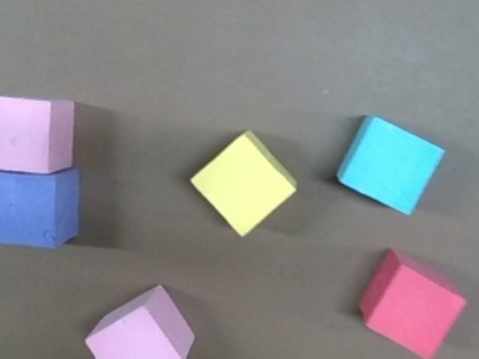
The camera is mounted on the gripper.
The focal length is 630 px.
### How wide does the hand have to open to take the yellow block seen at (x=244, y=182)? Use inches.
2.4 in.

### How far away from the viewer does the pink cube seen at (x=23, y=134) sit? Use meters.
0.513 m.

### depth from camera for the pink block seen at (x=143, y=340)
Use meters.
0.520 m.

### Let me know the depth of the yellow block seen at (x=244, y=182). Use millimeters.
503 mm.

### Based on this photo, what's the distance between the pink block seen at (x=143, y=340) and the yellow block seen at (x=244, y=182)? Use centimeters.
15.6 cm.

